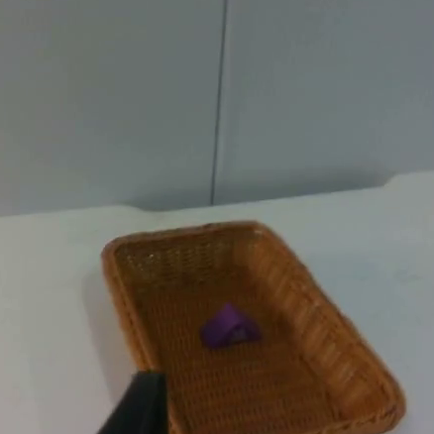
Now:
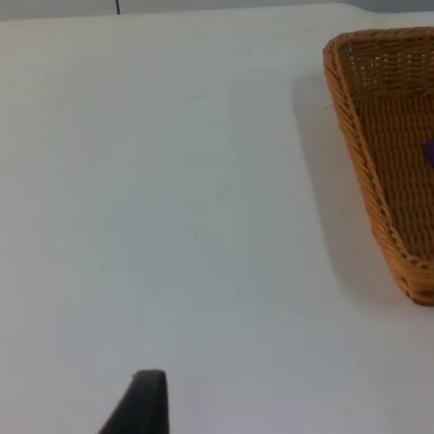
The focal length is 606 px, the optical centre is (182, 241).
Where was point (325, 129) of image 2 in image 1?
[113, 323]
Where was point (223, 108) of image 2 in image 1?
[14, 312]
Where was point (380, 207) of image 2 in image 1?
hidden
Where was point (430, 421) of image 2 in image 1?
out of view
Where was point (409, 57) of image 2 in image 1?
[178, 253]
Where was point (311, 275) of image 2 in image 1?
out of view
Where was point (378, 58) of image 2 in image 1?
[151, 256]
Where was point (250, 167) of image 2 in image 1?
[41, 371]
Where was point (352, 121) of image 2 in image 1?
[129, 317]
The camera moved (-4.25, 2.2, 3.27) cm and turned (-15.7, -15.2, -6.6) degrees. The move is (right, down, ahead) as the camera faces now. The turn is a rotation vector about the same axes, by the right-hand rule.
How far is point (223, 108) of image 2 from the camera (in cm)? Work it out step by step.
In image 1: (14, 312)
Lens distortion: small
Without the rotation = (14, 312) rotated by (15.7, 15.2, 6.6) degrees = (182, 135)
Disparity in x = 182 - 223 = -41 px
Pixels from centre = 182 - 182 = 0 px
Depth = (focal length × move right - pixels from centre × move ahead) / disparity = (606 × (-4.25) - 0 × 3.27) / (-41) = (-2575.5 - 0) / (-41) = -2575.5 / (-41) = 62.8 cm
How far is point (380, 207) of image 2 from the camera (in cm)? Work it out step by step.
In image 1: hidden, so can't triangulate
Depth by eye ≈ 45.8 cm
